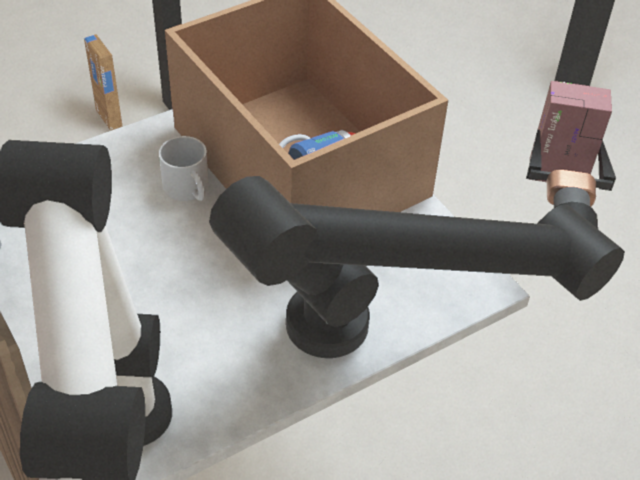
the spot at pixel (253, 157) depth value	161 cm
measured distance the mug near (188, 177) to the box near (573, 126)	65 cm
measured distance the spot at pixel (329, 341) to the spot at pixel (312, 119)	55 cm
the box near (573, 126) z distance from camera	164 cm
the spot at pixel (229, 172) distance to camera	173 cm
